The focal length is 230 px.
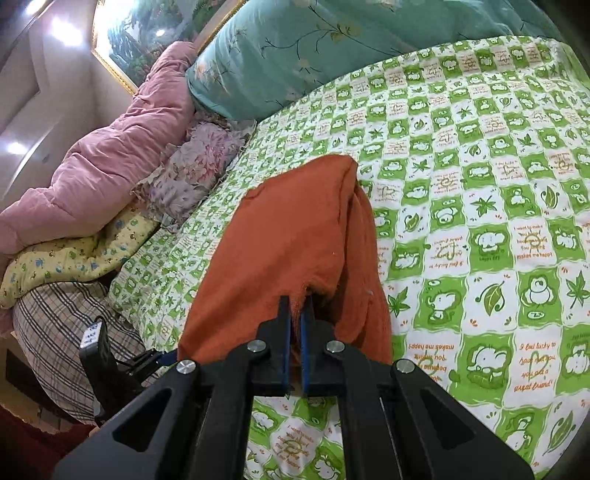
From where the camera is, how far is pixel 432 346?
115 millimetres

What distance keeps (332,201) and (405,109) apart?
24.8 cm

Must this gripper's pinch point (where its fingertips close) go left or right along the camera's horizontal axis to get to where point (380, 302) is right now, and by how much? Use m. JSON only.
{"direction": "right", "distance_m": 0.060}

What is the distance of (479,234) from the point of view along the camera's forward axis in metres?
0.135

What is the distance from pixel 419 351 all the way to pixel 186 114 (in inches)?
32.34

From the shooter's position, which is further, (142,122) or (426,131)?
(142,122)

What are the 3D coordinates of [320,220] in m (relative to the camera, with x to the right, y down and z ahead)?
(0.022, -0.019, 0.181)

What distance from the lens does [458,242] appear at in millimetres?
148

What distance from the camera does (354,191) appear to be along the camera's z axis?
0.718 feet

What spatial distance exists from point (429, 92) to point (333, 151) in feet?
0.682

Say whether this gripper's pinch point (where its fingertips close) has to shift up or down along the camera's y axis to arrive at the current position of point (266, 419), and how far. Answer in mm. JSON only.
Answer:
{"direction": "down", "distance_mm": 114}

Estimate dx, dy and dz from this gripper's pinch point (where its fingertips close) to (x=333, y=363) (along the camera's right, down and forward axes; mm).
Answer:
(13, 6, -57)

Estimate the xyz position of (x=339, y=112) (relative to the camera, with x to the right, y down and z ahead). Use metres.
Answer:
(0.088, -0.255, 0.378)

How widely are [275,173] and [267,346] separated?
39.9 cm

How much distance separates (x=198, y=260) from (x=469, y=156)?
46.4 centimetres

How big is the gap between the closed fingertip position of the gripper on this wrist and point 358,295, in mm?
45

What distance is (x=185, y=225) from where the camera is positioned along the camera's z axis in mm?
545

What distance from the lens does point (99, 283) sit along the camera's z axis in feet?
1.667

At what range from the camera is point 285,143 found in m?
0.458

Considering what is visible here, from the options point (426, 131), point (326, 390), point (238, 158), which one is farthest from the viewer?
point (238, 158)

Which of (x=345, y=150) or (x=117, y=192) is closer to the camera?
(x=345, y=150)

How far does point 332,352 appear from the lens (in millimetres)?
75

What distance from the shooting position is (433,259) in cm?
15.9

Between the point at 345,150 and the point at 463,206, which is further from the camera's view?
the point at 345,150

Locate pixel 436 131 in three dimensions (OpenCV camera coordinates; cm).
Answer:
(19.8, -15.7, 24.0)

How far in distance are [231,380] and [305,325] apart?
43mm

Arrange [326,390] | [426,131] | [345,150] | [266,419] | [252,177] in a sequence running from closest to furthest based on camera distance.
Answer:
[326,390] → [266,419] → [426,131] → [345,150] → [252,177]
